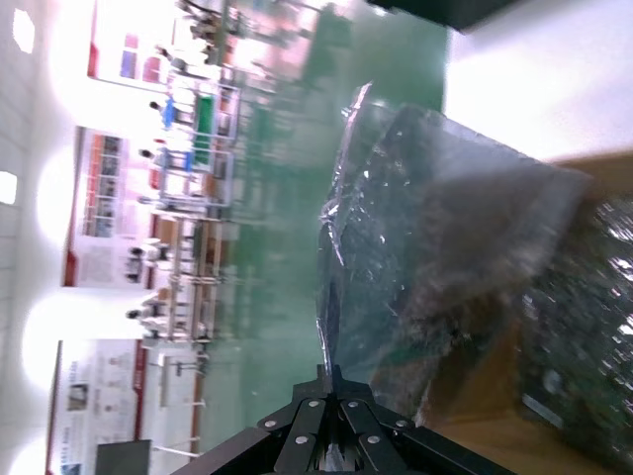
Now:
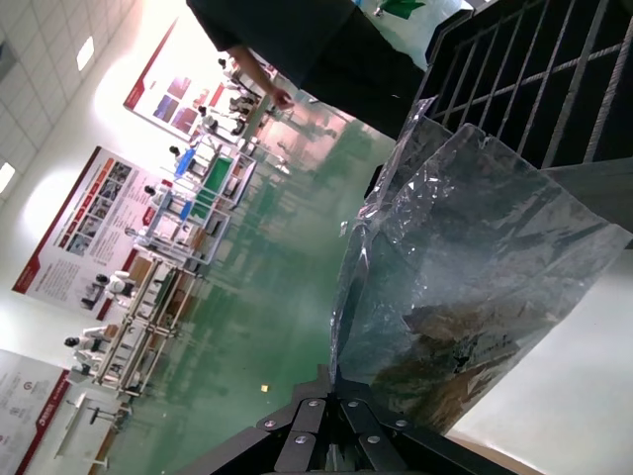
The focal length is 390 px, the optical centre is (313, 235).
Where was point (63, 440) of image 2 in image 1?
[161, 395]
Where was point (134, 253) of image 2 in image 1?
[156, 219]
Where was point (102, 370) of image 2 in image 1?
[169, 330]
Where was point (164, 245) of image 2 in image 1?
[181, 202]
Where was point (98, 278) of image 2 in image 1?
[132, 252]
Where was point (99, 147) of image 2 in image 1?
[81, 128]
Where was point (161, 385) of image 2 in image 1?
[226, 327]
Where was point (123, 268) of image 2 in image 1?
[151, 236]
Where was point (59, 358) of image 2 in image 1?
[129, 331]
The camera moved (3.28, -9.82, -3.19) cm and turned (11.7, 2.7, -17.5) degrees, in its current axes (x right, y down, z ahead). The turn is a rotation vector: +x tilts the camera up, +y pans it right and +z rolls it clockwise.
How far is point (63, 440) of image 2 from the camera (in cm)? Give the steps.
Match in image 1: (161, 395)
Lens distortion: small
Without the rotation = (161, 395) rotated by (-11.7, -2.7, 17.5) degrees = (63, 436)
Disparity in y = 436 - 440 = -4 px, too small to triangulate
Estimated depth ~ 601.4 cm
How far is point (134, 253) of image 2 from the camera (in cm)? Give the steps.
Match in image 1: (156, 219)
Lens distortion: small
Without the rotation = (156, 219) rotated by (-11.7, -2.7, 17.5) degrees = (135, 248)
Disparity in y = 248 - 253 = -5 px, too small to triangulate
Estimated depth ~ 666.9 cm
